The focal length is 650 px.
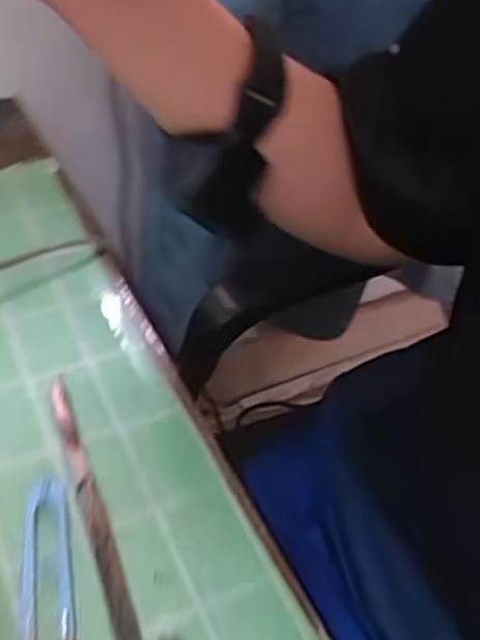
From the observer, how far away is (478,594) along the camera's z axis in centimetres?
39.3

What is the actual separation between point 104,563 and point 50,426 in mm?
80

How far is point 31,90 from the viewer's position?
0.603m

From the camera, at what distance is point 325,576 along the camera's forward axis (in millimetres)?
433

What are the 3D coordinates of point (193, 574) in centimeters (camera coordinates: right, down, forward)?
(-2.6, 11.7, 33.5)

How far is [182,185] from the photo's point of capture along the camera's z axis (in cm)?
30.2

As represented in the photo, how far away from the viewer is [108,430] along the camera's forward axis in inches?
14.49

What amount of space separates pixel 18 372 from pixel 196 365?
155mm

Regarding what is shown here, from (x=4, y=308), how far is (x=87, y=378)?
2.94 inches

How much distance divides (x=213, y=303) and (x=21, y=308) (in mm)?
163

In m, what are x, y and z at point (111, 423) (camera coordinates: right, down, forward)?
(-0.074, 0.055, 0.371)

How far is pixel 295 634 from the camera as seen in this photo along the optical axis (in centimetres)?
33.0

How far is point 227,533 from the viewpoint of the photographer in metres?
0.352

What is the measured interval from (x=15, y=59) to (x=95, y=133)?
0.130m

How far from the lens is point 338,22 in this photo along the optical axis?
604 millimetres

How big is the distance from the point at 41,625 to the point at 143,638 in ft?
0.148

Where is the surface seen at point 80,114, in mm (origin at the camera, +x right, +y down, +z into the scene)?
(-170, -220, 649)

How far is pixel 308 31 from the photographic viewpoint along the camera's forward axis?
613 mm
